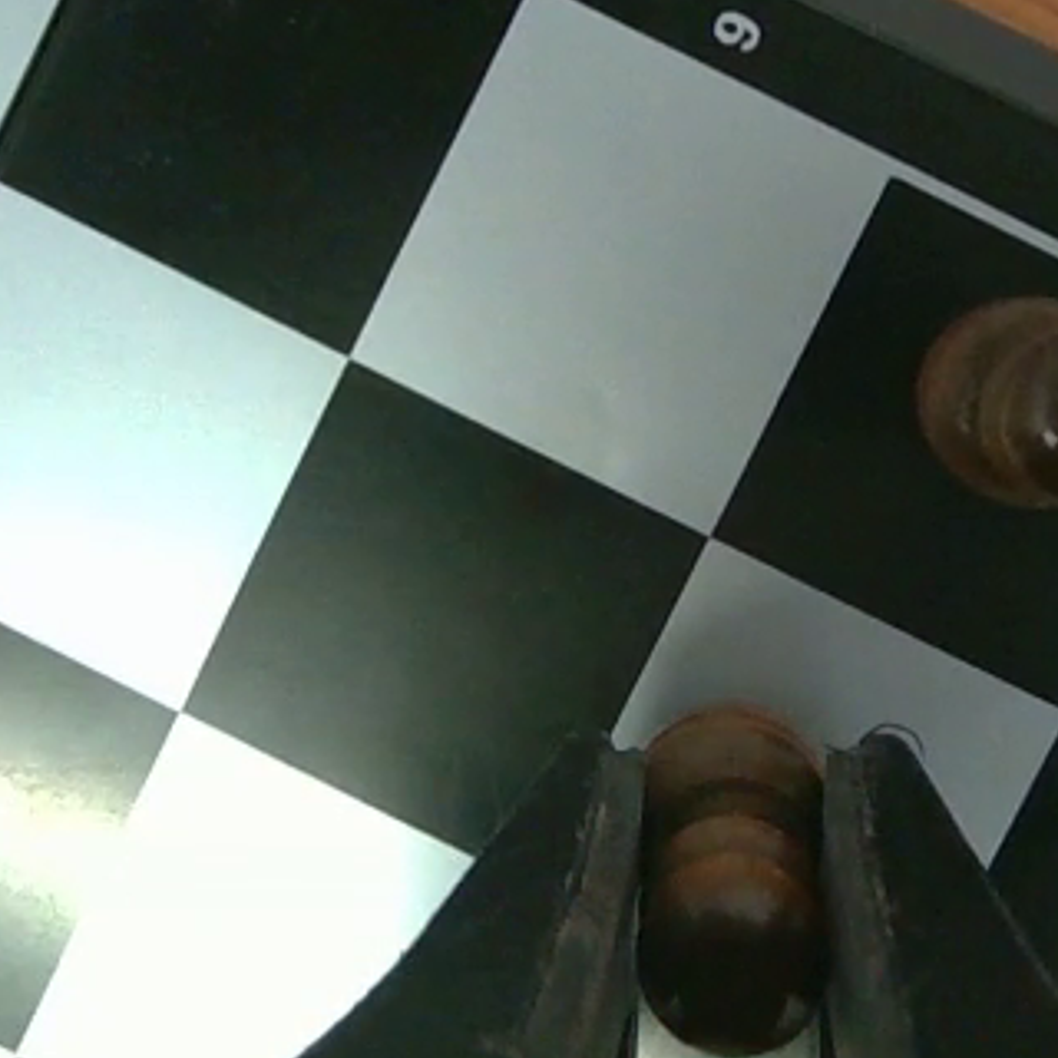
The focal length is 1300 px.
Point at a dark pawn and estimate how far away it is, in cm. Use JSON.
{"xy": [729, 940], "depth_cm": 7.9}
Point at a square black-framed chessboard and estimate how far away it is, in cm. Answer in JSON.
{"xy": [315, 262], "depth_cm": 10.1}
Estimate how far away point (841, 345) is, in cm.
10.1
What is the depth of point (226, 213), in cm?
10.1
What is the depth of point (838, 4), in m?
0.101
